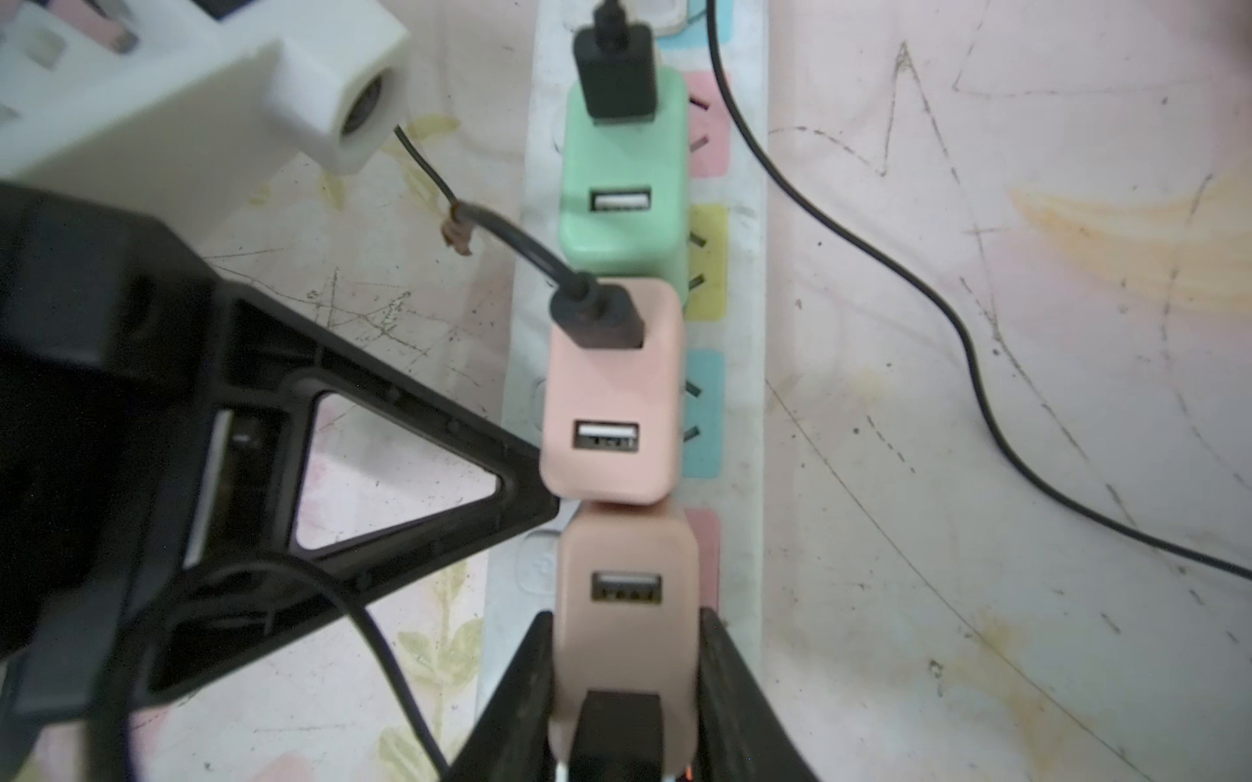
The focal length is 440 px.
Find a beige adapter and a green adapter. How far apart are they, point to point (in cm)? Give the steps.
Beige adapter: pixel (628, 555), depth: about 8.0 cm
Green adapter: pixel (623, 177), depth: about 9.1 cm
Offset across the image: about 6.9 cm
Depth offset = 9.1 - 8.0 = 1.1 cm
Total distance = sqrt(offset across the image^2 + depth offset^2) = sqrt(6.9^2 + 1.1^2) = 7.0 cm
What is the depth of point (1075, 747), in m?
0.13
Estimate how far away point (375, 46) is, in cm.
9.7
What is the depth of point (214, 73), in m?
0.08
